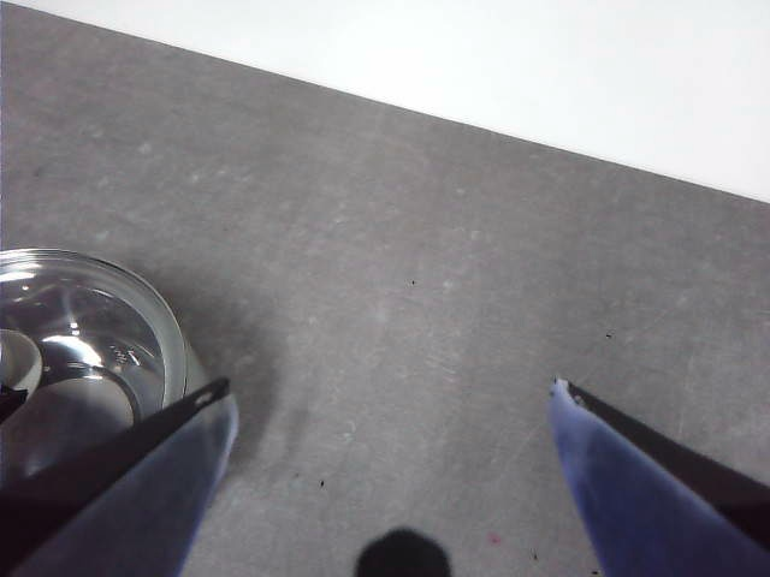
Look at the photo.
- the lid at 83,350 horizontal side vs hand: left
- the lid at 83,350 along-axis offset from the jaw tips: 30.4 centimeters
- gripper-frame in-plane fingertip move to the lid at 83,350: left: 26.7 centimeters and down: 14.9 centimeters
